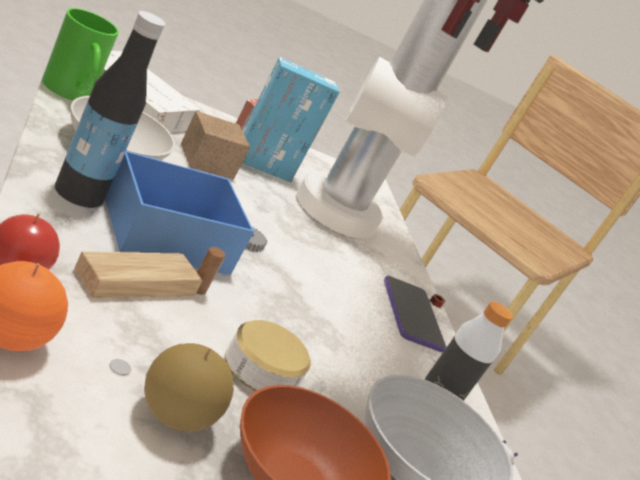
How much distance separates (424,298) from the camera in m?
1.200

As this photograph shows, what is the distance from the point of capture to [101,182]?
975 mm

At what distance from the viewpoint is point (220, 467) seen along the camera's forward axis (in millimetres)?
737

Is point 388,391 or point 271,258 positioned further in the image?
point 271,258

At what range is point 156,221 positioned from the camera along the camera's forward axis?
0.934 m

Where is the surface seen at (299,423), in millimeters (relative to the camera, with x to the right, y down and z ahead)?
(-20, 175, 810)

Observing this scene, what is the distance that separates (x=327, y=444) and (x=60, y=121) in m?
0.598

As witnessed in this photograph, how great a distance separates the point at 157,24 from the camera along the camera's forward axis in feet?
2.960

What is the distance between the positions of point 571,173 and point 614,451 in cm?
82.9

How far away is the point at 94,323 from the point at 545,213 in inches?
143.94

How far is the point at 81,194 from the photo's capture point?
0.974 meters

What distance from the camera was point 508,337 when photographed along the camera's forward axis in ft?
9.135

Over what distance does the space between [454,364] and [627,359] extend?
2.395m

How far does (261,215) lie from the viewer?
3.906 feet

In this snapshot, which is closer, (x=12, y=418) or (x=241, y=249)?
(x=12, y=418)

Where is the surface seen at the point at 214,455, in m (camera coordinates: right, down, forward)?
(-0.093, 0.190, 0.746)

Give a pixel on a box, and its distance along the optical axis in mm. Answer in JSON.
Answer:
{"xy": [287, 119], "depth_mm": 1282}

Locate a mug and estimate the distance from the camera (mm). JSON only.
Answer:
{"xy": [79, 53], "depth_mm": 1172}

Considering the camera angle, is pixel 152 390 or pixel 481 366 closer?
pixel 152 390
